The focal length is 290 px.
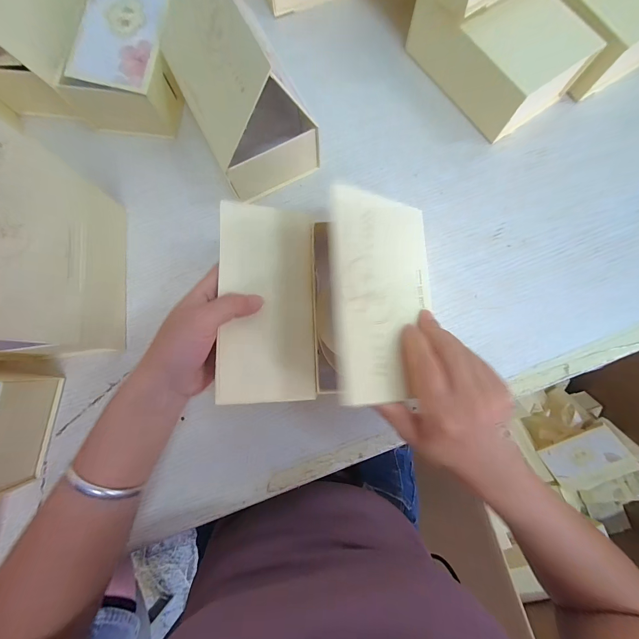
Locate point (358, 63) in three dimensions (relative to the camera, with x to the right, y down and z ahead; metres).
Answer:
(0.047, -0.313, 0.357)

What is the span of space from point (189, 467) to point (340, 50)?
51.0 cm

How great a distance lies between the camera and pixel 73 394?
30.7 centimetres

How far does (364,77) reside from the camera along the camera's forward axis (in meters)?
0.352

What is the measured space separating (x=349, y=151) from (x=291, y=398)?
0.281 m

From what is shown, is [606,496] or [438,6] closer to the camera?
[438,6]

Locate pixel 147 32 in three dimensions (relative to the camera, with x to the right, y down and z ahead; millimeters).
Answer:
(-176, -294, 299)

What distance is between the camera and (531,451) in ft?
2.486

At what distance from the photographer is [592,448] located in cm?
68.0

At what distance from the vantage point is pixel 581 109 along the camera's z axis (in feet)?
1.103

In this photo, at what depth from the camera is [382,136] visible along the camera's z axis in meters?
0.338

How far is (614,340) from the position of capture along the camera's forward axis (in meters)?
0.294

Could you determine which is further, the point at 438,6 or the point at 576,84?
the point at 576,84

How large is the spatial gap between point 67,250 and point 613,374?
1.123 metres

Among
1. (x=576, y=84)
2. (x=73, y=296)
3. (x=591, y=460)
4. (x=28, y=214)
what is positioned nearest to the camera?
(x=28, y=214)

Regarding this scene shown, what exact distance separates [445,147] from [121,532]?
485mm

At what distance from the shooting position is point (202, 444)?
0.970 feet

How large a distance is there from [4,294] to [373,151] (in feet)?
1.167

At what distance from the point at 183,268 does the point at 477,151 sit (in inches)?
14.02

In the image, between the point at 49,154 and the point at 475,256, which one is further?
the point at 475,256

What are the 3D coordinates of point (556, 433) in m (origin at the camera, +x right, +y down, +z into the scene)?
(0.613, 0.296, 0.758)

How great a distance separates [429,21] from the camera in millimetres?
305

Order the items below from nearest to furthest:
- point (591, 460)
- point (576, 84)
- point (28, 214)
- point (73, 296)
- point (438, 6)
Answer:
point (28, 214)
point (73, 296)
point (438, 6)
point (576, 84)
point (591, 460)
